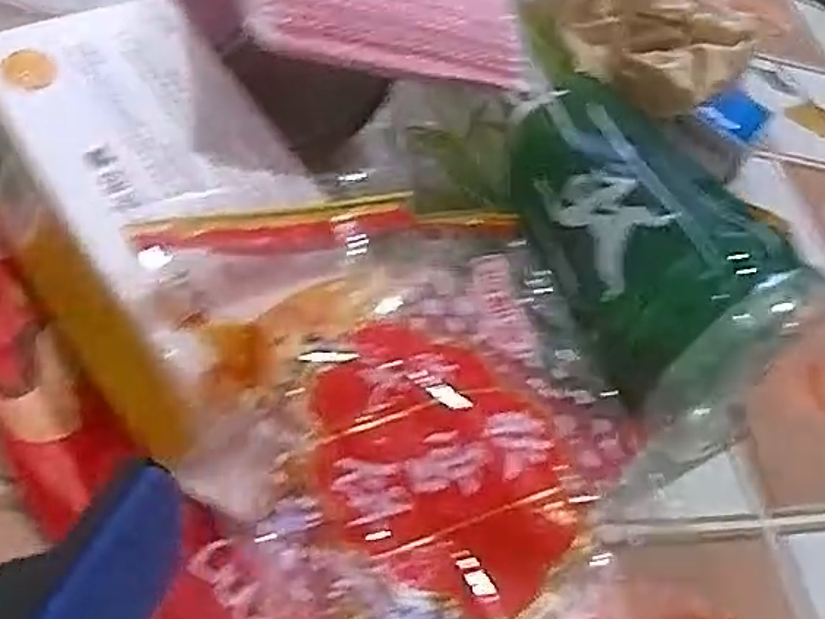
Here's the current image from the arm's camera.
Query: gripper aperture needed for the green bottle?
Result: 5.8 cm
Query: Please estimate the real-world length of the green bottle, taking its longest visible dimension.
Result: 9.8 cm
Query: How far into the scene is the green bottle, counting from the camera?
Result: 23.5 cm
